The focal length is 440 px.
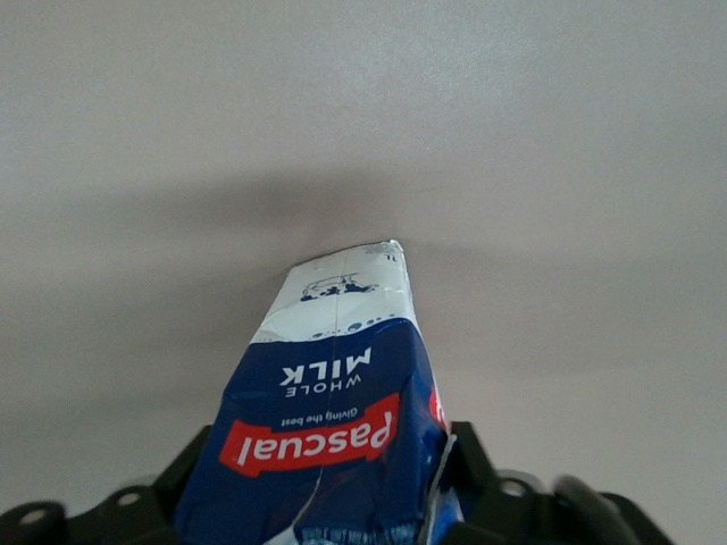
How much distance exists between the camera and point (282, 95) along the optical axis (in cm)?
24.9

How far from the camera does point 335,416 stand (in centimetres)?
11.7

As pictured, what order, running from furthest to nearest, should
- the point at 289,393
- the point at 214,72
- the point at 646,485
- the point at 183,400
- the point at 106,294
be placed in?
1. the point at 646,485
2. the point at 183,400
3. the point at 106,294
4. the point at 214,72
5. the point at 289,393

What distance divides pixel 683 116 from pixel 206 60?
0.914 feet

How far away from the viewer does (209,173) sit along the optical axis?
26.1 centimetres

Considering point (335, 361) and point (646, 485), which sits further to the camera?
point (646, 485)

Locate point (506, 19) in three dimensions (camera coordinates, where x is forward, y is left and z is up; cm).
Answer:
(24.0, -7.7, 14.0)

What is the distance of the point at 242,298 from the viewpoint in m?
0.286

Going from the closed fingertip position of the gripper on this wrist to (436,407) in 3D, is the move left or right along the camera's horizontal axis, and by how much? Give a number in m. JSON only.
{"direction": "right", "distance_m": 0.032}

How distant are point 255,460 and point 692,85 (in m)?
0.304

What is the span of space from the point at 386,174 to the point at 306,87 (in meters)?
0.067

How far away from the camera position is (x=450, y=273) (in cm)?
28.5

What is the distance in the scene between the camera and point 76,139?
0.252 meters

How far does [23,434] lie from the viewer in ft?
1.024

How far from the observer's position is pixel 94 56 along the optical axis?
239 mm

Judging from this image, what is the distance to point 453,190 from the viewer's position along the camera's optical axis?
0.880 feet

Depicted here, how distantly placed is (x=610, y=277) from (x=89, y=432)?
1.242 feet

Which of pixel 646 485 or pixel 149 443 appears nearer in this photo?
pixel 149 443

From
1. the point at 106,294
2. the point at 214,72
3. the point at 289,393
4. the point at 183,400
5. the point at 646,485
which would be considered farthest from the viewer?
the point at 646,485

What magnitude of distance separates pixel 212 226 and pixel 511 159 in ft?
0.611

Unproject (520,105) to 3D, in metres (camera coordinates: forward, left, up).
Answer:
(0.254, -0.090, 0.098)

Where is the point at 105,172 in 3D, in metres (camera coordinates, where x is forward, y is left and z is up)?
(0.258, 0.155, 0.061)

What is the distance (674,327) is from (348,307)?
25.4 cm

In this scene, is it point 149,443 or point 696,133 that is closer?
point 696,133

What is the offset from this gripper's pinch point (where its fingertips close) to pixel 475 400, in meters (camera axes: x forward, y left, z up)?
(0.151, -0.089, -0.031)

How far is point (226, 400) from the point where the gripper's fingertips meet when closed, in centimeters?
4.9

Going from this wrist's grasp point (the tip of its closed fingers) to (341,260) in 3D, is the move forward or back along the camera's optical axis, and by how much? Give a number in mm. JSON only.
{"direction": "forward", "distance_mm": 96}
